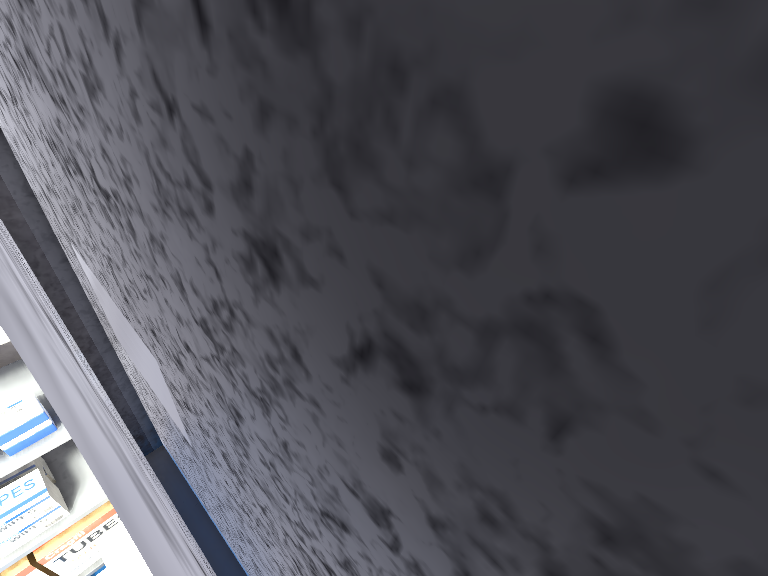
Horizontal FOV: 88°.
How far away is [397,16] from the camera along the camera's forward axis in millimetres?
110

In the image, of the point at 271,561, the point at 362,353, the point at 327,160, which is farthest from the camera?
the point at 271,561

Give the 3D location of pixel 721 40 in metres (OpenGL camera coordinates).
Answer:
(0.058, 0.043, -0.069)

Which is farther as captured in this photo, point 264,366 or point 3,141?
point 3,141

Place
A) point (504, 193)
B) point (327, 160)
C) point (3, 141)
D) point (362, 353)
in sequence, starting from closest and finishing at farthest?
point (504, 193), point (327, 160), point (362, 353), point (3, 141)

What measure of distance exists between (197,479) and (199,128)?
62.80 inches

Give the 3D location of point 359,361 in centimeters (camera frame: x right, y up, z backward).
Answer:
(-1.3, -3.8, -20.9)

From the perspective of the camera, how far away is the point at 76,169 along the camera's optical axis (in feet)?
1.78

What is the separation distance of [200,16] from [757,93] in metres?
0.20

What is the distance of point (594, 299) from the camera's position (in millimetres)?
104

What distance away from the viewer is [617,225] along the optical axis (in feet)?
0.30

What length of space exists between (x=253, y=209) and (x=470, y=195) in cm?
14.3

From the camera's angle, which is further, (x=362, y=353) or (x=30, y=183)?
(x=30, y=183)

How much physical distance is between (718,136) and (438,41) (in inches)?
2.65

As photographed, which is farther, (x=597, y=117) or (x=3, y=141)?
(x=3, y=141)

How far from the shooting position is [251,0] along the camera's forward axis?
0.488ft

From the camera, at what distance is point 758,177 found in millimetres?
73

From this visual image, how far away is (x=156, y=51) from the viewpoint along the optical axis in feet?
0.73

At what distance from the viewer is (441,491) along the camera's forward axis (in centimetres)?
20.7

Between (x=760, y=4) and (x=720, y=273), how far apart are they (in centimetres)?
4.7

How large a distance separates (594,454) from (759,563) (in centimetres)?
4.3

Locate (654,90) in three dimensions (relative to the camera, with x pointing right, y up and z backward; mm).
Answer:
(53, 38, -78)

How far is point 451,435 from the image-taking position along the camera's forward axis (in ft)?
0.58
